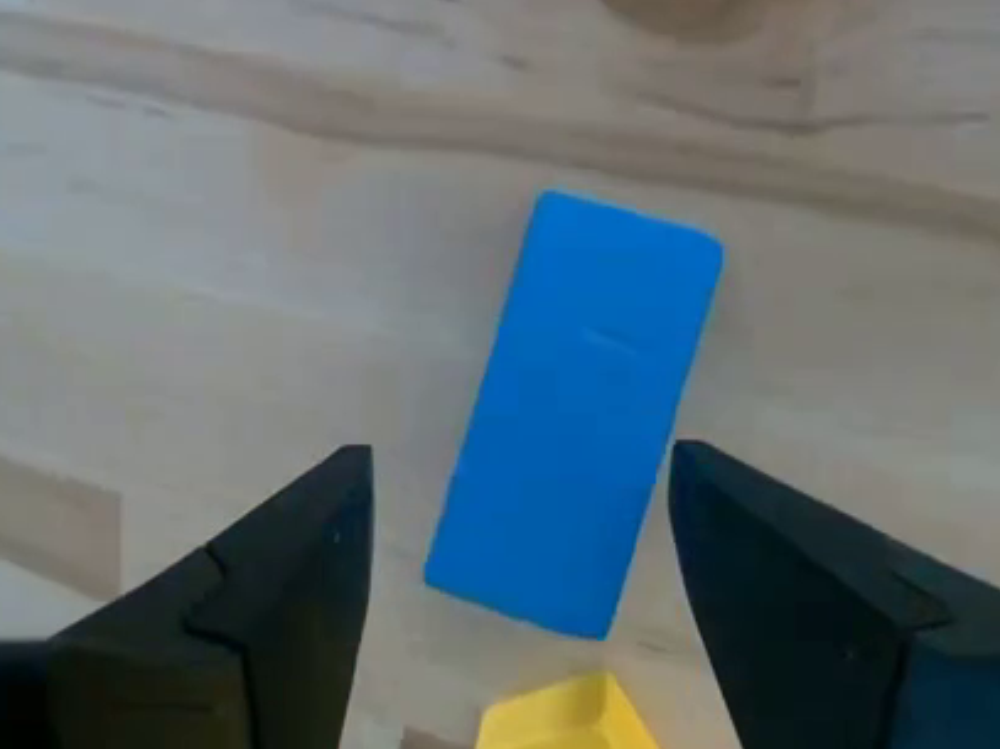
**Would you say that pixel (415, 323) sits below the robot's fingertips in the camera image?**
No.

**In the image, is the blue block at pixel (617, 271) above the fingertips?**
Yes.

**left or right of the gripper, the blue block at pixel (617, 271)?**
To center on the blue block, the arm must translate right.

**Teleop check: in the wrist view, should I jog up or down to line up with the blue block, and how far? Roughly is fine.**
In the wrist camera image, the vertical offset of the blue block from the gripper's pointing line is 2 cm up.

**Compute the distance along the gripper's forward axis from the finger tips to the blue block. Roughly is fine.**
The along-axis distance from the fingertips to the blue block works out to 2 cm.

